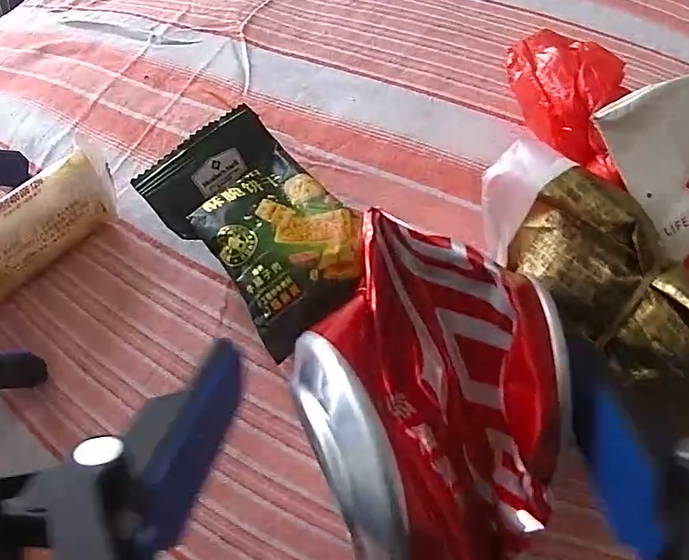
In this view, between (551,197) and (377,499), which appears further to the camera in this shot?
(551,197)

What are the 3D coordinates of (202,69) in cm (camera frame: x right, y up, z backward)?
(-7.0, 9.8, -22.2)

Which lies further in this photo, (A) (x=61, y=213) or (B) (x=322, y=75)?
(B) (x=322, y=75)

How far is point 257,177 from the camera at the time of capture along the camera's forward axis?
0.17 meters

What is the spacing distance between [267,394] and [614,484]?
100 mm

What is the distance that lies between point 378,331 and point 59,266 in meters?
0.15

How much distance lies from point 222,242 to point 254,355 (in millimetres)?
35

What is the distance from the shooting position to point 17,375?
14.6 centimetres

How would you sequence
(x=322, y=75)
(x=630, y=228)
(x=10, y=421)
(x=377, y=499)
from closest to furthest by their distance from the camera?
(x=377, y=499) → (x=630, y=228) → (x=10, y=421) → (x=322, y=75)

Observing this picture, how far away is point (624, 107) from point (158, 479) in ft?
0.44

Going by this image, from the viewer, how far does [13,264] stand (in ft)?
0.53

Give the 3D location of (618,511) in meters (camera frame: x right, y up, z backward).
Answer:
(0.046, -0.042, -0.073)

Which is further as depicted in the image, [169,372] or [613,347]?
[169,372]

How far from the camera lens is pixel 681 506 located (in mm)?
60

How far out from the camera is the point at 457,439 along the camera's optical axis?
3.46 inches

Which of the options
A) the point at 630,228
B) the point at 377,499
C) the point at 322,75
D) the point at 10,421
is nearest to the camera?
the point at 377,499

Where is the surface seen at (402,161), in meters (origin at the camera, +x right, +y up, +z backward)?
(0.021, 0.043, -0.183)

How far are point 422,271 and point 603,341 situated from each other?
5.8cm

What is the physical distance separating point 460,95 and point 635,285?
118 mm

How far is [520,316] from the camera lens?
93 millimetres

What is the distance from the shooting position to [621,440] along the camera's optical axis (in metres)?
0.07

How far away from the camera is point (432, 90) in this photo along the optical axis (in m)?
0.20

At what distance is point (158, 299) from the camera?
0.17 m
